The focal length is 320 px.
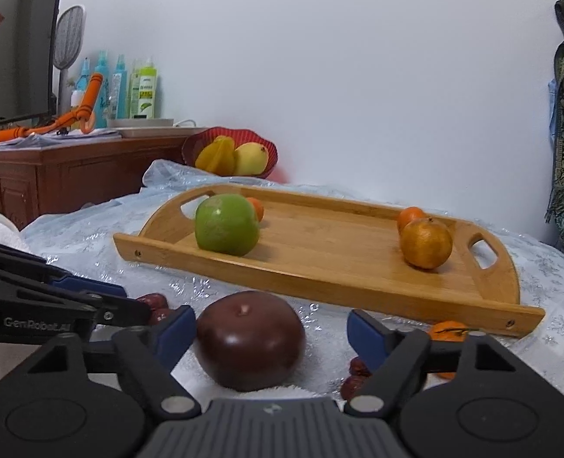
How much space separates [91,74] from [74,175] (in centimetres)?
40.0

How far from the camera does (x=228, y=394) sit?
150 millimetres

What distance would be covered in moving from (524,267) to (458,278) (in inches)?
6.09

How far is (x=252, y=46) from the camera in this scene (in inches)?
29.83

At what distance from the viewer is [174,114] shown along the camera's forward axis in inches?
34.90

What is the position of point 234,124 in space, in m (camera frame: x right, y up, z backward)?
(-0.128, 0.282, -0.835)

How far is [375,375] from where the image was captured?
0.068 metres

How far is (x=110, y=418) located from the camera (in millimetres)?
47

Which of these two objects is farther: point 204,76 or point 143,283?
point 204,76

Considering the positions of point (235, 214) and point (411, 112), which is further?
point (411, 112)

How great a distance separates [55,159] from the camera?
403 millimetres

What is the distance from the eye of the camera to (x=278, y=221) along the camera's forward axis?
15.52 inches

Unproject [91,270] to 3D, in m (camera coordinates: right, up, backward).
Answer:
(-0.175, -0.037, -0.259)

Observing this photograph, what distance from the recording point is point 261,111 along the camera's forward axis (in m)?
0.802

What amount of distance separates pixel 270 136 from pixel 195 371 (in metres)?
0.722

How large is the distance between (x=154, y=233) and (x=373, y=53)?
2.168 ft

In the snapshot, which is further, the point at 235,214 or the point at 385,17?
the point at 385,17

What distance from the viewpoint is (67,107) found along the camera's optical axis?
0.821 m

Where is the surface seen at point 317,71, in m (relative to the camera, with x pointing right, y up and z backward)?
(0.088, 0.386, -0.726)

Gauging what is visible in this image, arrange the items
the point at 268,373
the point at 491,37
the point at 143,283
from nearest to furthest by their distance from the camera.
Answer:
the point at 268,373, the point at 143,283, the point at 491,37

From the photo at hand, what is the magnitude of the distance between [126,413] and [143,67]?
873mm

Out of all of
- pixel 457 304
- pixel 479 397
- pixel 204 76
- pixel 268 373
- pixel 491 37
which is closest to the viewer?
pixel 479 397

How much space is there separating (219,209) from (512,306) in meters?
0.243
